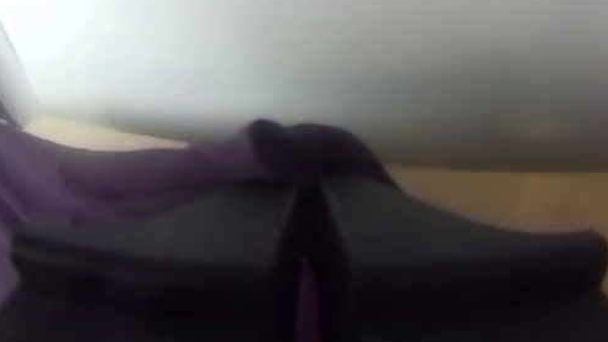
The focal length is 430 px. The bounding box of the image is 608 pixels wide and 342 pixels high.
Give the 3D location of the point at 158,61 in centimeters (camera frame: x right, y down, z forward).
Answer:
(-22.6, -16.2, 61.4)

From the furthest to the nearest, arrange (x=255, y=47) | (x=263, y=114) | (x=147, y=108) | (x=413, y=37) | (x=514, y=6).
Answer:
1. (x=147, y=108)
2. (x=263, y=114)
3. (x=255, y=47)
4. (x=413, y=37)
5. (x=514, y=6)

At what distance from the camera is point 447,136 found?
0.475 metres

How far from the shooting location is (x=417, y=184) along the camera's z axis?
0.367m

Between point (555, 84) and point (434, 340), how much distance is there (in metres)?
0.415

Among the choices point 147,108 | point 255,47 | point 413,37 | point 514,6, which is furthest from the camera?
point 147,108

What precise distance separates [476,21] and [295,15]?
0.194 meters

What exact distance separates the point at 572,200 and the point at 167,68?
1.854ft

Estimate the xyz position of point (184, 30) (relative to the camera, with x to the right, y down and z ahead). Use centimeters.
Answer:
(-16.3, -18.5, 53.5)

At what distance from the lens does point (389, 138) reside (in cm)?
51.7

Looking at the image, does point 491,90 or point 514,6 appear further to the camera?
point 491,90

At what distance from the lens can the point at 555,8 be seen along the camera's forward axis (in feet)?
1.016

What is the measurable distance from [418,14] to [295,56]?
0.162 meters

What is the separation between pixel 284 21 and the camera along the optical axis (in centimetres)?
45.1

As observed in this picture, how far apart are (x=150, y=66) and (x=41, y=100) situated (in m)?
0.617

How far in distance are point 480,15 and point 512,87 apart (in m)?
0.088

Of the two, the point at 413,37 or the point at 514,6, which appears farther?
the point at 413,37

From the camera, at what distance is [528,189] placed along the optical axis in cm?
31.8

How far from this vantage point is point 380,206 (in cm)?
6.6

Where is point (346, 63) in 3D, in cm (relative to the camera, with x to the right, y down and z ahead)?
(4.8, -11.9, 45.9)

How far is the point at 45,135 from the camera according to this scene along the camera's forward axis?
675 millimetres

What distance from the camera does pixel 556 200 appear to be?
29.9 cm

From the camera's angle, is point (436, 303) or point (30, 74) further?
point (30, 74)
